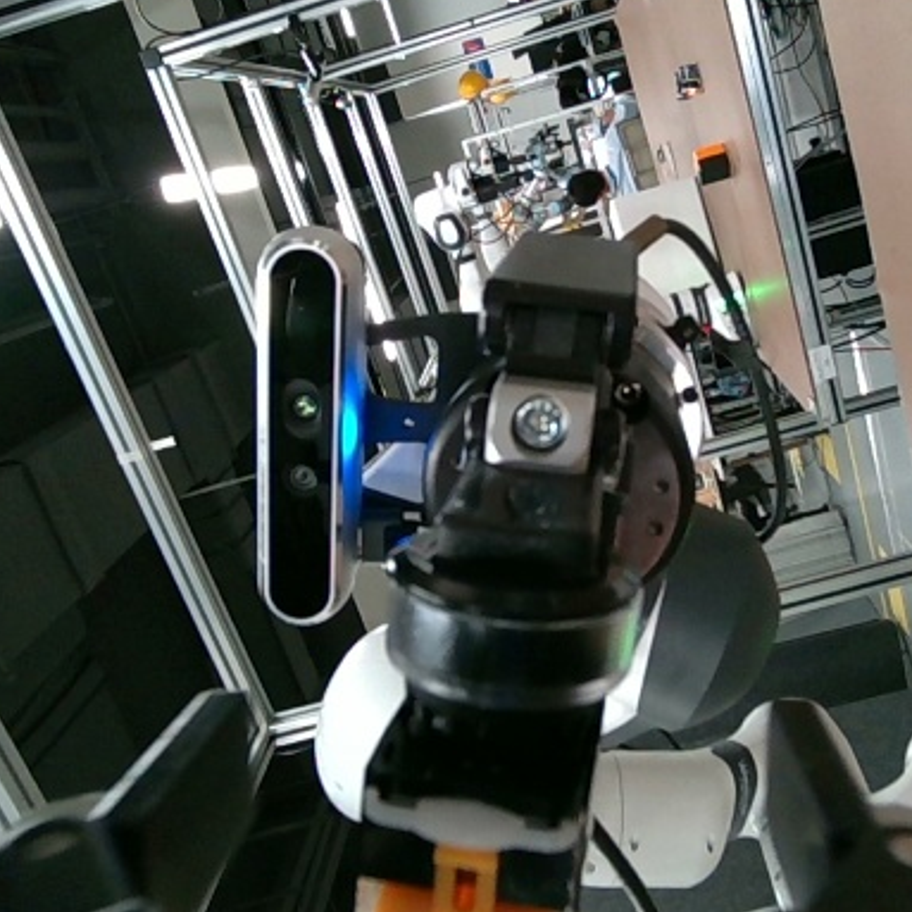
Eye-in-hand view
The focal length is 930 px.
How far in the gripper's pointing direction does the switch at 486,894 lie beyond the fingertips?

7.6 cm.

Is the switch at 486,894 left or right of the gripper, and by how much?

1.3 cm left.

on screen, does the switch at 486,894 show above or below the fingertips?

Below.

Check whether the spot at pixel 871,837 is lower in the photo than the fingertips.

Yes.

